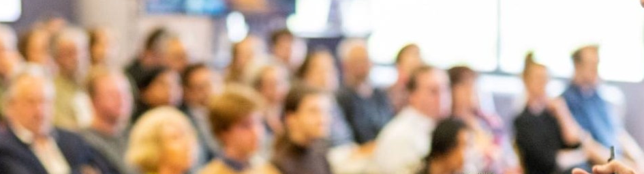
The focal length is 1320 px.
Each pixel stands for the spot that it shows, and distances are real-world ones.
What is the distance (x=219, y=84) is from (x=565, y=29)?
10.9ft

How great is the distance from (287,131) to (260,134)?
0.26 metres

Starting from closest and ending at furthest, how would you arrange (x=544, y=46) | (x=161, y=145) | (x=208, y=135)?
(x=161, y=145)
(x=208, y=135)
(x=544, y=46)

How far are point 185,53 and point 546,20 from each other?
2.91 meters

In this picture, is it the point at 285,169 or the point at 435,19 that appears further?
the point at 435,19

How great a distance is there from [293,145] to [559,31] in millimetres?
4711

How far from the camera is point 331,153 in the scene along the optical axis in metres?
6.17

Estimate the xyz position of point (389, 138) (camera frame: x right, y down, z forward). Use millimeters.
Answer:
(273, 207, 5378)

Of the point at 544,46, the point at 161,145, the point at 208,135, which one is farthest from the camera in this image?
the point at 544,46

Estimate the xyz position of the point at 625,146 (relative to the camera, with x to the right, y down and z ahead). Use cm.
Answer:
(151, 29, 663)

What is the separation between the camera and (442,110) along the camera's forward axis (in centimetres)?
557

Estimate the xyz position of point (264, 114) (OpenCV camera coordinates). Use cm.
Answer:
(-27, 13, 623)

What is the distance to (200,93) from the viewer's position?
6.12 meters

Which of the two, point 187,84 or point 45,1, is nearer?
point 187,84

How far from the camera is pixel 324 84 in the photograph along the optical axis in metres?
6.82

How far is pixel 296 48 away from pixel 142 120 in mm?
3821

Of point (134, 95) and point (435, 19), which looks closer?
point (134, 95)

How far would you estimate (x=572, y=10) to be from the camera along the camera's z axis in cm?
905

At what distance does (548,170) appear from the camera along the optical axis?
5745mm

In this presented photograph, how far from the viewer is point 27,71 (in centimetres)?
481

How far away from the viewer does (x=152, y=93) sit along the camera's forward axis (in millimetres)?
5811

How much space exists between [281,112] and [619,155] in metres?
1.66

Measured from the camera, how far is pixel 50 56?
747cm
